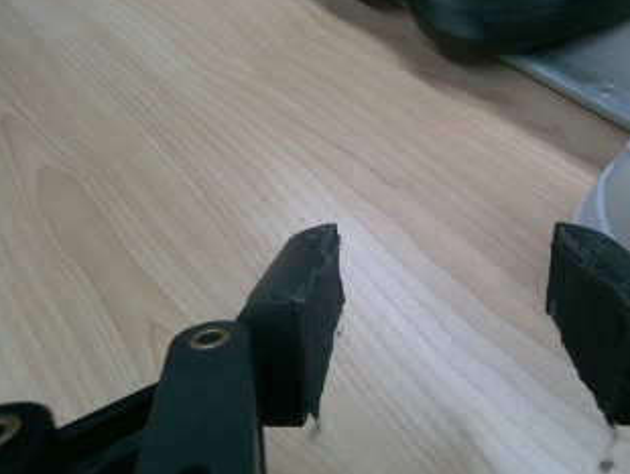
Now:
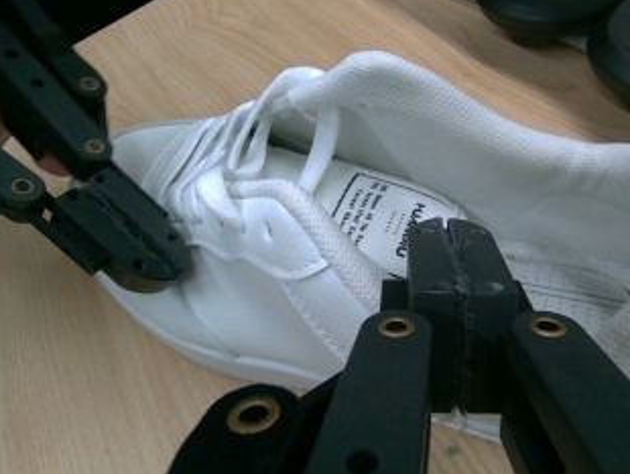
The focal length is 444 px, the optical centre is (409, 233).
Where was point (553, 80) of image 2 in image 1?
[390, 32]
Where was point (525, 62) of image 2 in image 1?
[369, 17]
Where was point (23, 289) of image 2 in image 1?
out of view
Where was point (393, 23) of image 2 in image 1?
out of view
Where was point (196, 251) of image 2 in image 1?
moved
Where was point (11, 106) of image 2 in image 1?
moved
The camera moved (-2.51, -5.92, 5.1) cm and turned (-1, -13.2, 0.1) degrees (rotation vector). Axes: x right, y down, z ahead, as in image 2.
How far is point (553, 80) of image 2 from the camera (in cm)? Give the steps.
Same point in image 1: (390, 32)
Lens distortion: small
Without the rotation = (390, 32) rotated by (1, 13.2, -0.1) degrees = (493, 19)
Shift in y = 19 - 80 = -61 px
Pixels from centre = 19 - 233 = -214 px
Depth = (focal length · move down - pixels from centre · move ahead) / shift = (444 · (-5.92) - (-214) · 5.1) / (-61) = (-2628.48 - (-1091.4)) / (-61) = -1537.08 / (-61) = 25.2 cm
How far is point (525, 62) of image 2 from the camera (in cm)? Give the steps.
Same point in image 1: (369, 17)
Lens distortion: small
Without the rotation = (369, 17) rotated by (1, 13.2, -0.1) degrees = (472, 6)
Shift in y = 6 - 62 = -56 px
Pixels from centre = 6 - 233 = -227 px
Depth = (focal length · move down - pixels from centre · move ahead) / shift = (444 · (-5.92) - (-227) · 5.1) / (-56) = (-2628.48 - (-1157.7)) / (-56) = -1470.78 / (-56) = 26.3 cm
